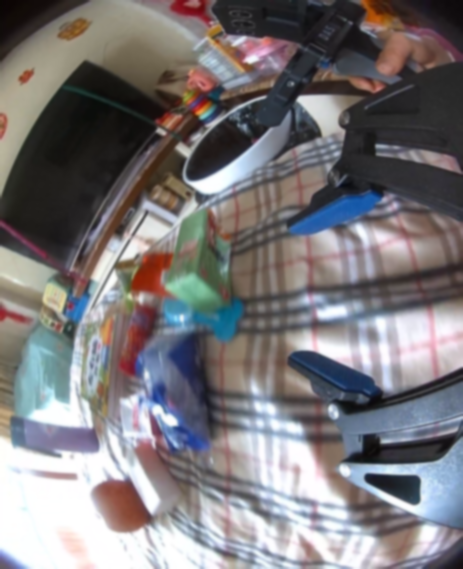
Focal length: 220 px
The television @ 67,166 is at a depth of 79.7 cm.
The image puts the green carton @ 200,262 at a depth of 15.7 cm.
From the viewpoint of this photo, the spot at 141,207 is 106.1 cm away.
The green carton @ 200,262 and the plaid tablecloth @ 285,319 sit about 7.4 cm from each other.
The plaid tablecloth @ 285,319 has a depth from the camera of 15.7 cm.
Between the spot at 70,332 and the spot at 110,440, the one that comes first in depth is the spot at 110,440.
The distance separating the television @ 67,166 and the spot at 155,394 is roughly 133.5 cm.
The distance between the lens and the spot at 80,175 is 87.9 cm.
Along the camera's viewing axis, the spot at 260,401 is 14.1 cm out.
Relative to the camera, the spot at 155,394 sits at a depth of 15.2 cm.
